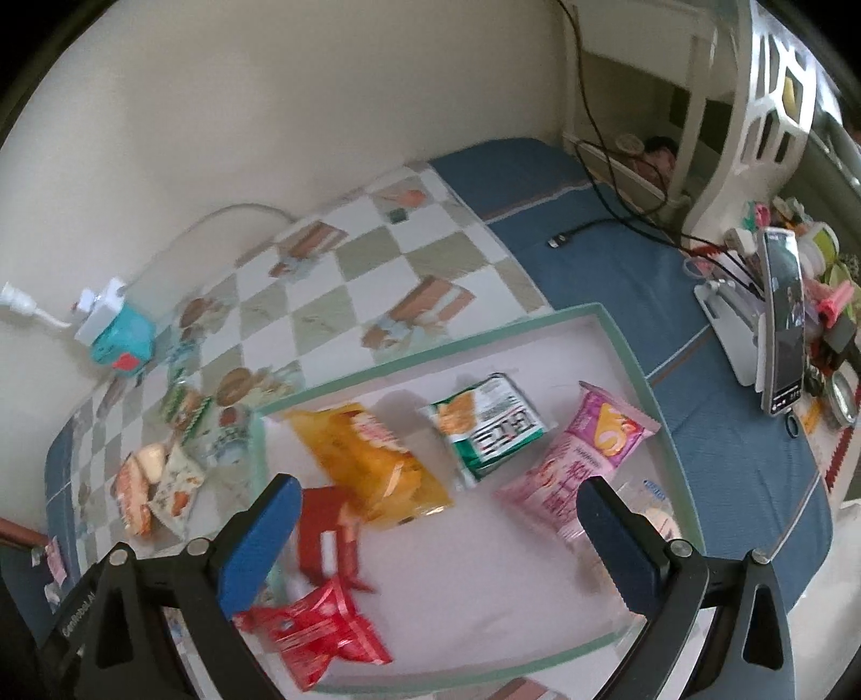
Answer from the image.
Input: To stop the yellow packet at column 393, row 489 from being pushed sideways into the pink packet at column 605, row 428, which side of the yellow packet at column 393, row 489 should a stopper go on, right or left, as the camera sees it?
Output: Right.
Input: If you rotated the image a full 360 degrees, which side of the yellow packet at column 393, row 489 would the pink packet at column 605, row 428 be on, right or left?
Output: Right.
